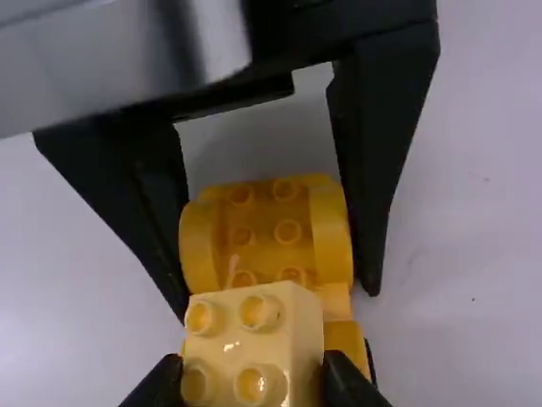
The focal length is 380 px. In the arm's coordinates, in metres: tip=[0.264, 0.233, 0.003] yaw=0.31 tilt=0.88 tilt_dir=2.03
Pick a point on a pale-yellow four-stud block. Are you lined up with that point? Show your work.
Pale-yellow four-stud block: at (267, 331)
Where the gripper would land if lowered straight down: (256, 373)
Offset right in the picture ≈ 0.005 m
Offset up in the picture ≈ 0.009 m
Picture right, in the arm's axes = (cos(yaw), sin(yaw)) = (cos(0.31), sin(0.31)) = (0.952, 0.305)
Picture up, in the arm's axes = (-sin(yaw), cos(yaw)) = (-0.305, 0.952)
Move = offset right * picture right + offset up * picture up = 0.005 * (0.952, 0.305) + 0.009 * (-0.305, 0.952) = (0.002, 0.010) m
Target = tip + move = (0.264, 0.233) + (0.002, 0.010) = (0.266, 0.243) m
Length of the move = sqrt(0.002^2 + 0.010^2) = 0.010 m
Lined up (within 0.02 m)? 0.010 < 0.02, so yes
